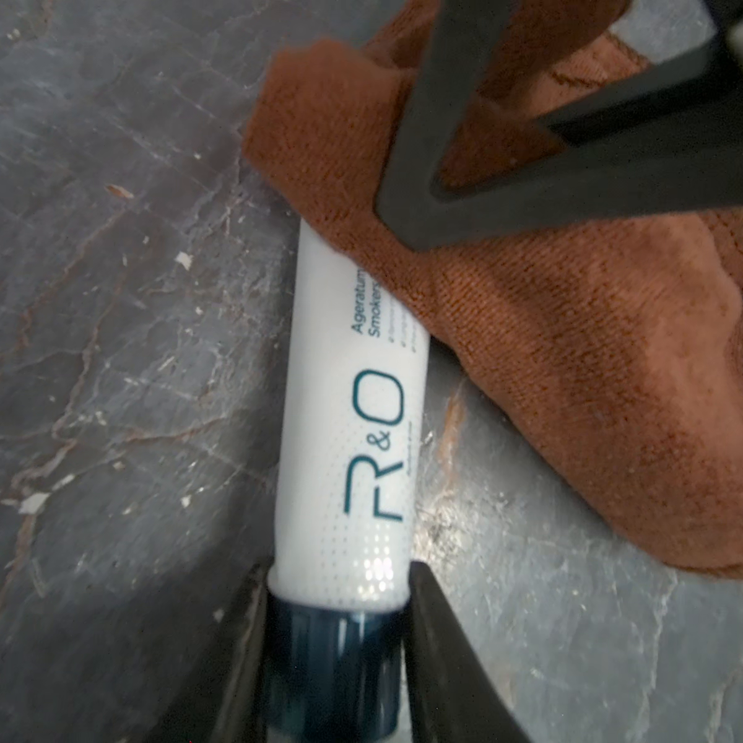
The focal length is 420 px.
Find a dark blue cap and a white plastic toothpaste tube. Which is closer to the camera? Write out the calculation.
Dark blue cap: at (332, 654), depth ≈ 7.3 cm
White plastic toothpaste tube: at (357, 342), depth ≈ 9.3 cm
Compare the depths: 7.3 < 9.3
Closer: dark blue cap
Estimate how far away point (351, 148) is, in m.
0.093
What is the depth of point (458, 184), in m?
0.088
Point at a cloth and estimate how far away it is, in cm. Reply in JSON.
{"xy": [609, 326], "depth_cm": 9.3}
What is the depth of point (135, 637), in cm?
9.0
